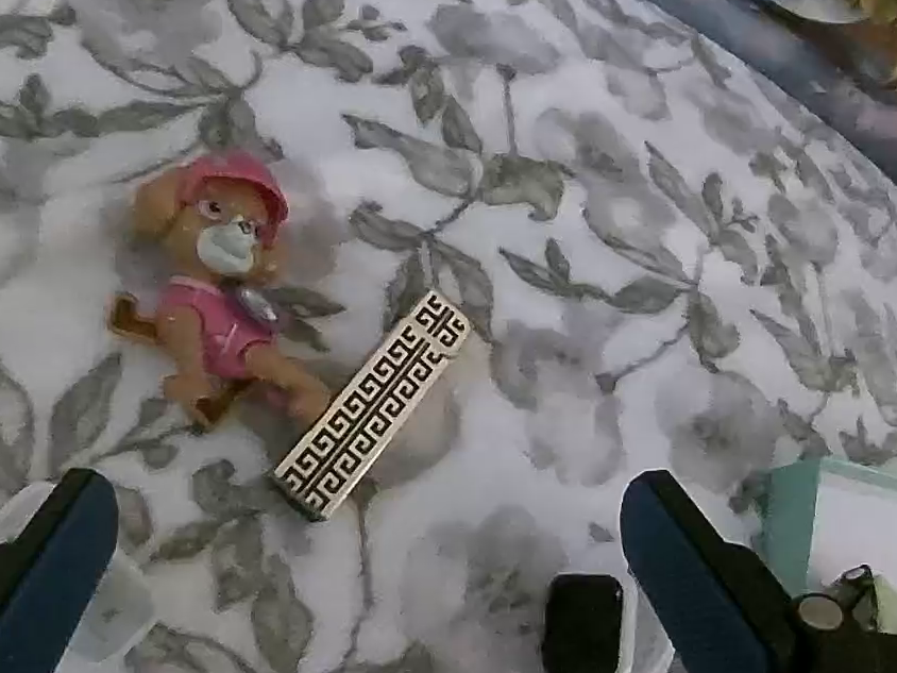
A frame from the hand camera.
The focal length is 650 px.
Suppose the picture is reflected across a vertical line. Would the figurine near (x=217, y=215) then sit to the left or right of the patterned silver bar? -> right
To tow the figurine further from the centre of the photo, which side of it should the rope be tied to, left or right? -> left
